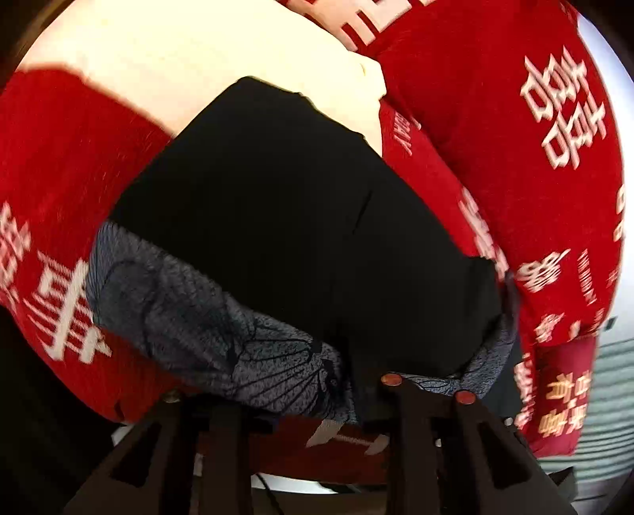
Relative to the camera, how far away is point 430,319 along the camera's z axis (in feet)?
0.59

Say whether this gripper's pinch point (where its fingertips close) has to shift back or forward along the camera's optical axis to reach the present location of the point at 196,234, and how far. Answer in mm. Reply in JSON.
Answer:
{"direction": "back", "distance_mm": 24}

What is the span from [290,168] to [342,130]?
6.8 centimetres

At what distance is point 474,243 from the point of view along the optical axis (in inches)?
14.00

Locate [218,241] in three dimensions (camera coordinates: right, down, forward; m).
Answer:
(-0.048, -0.014, 0.110)

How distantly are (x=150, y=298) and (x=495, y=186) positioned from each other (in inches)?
22.39

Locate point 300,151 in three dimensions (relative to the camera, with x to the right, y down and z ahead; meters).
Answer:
(-0.011, -0.073, 0.139)

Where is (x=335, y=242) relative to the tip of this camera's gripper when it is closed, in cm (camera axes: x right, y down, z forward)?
(1.0, -5.1, 0.8)

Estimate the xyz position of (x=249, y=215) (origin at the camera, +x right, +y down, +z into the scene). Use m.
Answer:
(-0.035, -0.028, 0.119)

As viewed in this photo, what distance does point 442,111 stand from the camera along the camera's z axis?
0.33 metres

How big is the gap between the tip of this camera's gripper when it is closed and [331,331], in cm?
0.7

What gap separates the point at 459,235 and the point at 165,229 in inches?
14.09

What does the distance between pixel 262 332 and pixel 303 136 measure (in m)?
0.12

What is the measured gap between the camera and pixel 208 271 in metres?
0.11

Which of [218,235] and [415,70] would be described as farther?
[415,70]

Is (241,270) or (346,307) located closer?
(241,270)

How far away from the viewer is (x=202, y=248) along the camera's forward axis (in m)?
0.11

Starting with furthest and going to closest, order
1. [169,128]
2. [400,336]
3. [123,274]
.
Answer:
[400,336] → [169,128] → [123,274]

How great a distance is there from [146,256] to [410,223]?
17.8 cm

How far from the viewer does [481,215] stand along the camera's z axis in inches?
18.48

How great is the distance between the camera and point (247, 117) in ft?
0.43

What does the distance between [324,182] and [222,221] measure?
0.07 m

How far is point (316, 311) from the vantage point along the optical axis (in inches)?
5.02

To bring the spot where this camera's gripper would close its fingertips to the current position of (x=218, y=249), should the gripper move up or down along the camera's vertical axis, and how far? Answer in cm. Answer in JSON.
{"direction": "up", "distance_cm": 4.5}

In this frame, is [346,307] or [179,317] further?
[346,307]

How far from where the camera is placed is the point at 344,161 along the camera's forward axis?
155mm

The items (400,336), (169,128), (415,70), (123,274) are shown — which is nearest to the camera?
(123,274)
